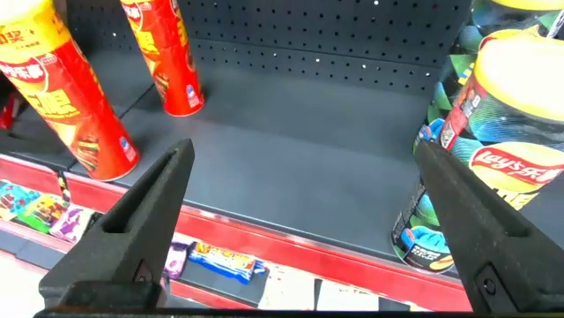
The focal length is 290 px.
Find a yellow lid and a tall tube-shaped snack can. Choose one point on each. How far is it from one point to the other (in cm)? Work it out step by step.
Yellow lid: pixel (520, 62), depth ≈ 15.5 cm
Tall tube-shaped snack can: pixel (44, 63), depth ≈ 23.8 cm
Difference in the image plane ≈ 32.5 cm
Depth difference = 23.8 - 15.5 = 8.3 cm
Straight-line distance = sqrt(difference in the image plane^2 + depth difference^2) = sqrt(32.5^2 + 8.3^2) = 33.5 cm
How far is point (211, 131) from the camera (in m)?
0.430
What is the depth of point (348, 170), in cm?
37.2
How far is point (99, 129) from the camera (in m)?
0.309
